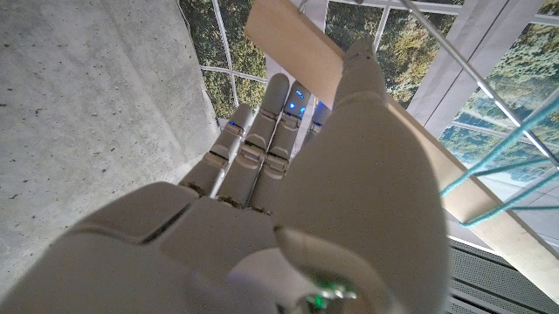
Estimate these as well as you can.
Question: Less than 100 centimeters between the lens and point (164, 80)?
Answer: yes

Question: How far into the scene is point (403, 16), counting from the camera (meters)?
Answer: 0.366 meters

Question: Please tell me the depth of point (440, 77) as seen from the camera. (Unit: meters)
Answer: 0.408 meters

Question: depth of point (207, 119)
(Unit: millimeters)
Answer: 846 millimeters

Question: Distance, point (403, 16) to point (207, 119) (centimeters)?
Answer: 73.8 centimeters

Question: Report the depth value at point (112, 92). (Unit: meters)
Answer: 0.491 meters

